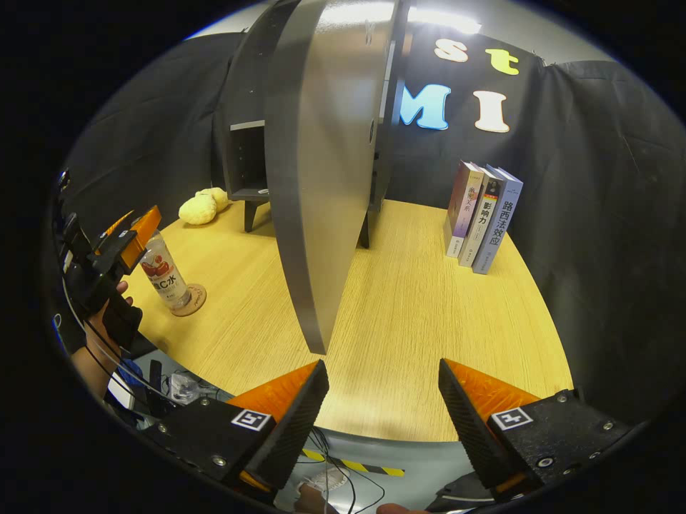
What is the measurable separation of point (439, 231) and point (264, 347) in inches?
20.29

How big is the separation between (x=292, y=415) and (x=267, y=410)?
0.013 m

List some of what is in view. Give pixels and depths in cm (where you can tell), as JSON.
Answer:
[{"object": "table", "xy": [418, 322], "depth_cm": 33.9}, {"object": "yellow plush toy", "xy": [205, 205], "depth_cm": 52.5}, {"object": "bottle", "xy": [165, 275]}, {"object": "door", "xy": [321, 178]}]

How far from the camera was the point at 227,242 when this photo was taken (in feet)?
1.659

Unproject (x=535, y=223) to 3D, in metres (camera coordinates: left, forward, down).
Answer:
(-0.754, 0.658, -0.165)

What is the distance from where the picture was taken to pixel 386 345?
12.08 inches

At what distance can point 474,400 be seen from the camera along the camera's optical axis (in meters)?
0.074

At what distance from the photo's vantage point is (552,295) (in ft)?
1.865

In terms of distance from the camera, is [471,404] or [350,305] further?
[350,305]

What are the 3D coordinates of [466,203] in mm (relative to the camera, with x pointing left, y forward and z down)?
(-242, 396, -126)

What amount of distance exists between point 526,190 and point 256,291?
1032 mm

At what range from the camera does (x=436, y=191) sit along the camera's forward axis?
85.6 cm

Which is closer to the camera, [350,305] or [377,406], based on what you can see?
[377,406]

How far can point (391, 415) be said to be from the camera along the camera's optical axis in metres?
0.214

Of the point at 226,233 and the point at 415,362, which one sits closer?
the point at 415,362

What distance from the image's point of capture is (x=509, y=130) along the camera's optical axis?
65.3 centimetres

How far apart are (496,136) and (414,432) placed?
114.1cm

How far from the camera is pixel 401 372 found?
0.267 metres
